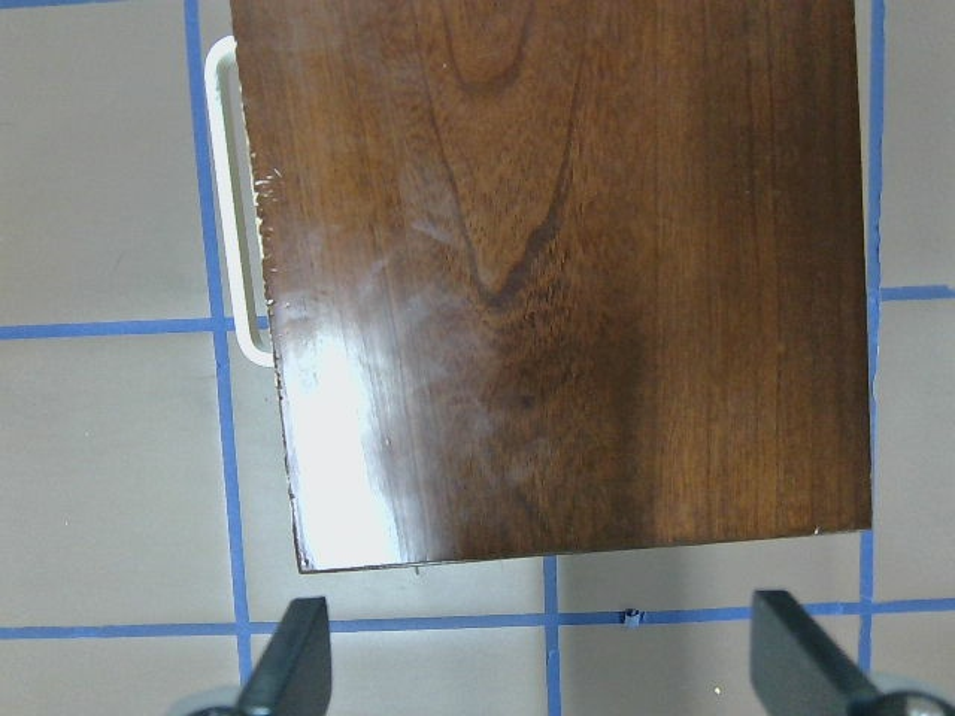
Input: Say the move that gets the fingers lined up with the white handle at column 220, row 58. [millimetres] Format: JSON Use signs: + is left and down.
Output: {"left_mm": 144, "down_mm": -186}
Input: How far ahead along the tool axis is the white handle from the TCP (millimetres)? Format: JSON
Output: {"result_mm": 204}
